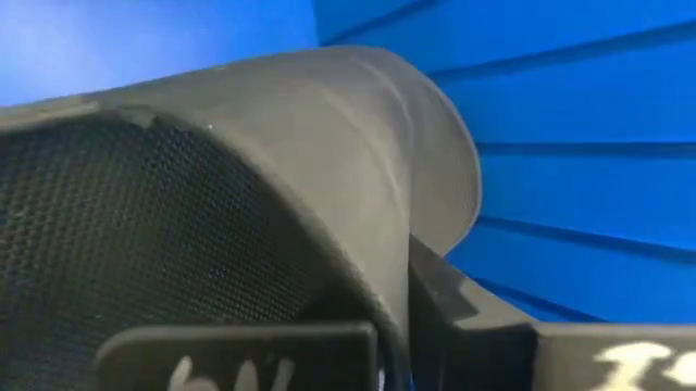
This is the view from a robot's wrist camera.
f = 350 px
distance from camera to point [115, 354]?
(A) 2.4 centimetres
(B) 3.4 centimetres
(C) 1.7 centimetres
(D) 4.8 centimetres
B

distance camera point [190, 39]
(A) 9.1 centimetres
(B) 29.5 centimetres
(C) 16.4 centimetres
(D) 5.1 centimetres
C

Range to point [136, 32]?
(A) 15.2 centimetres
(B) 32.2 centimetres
A

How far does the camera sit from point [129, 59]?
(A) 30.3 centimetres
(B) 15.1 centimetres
B

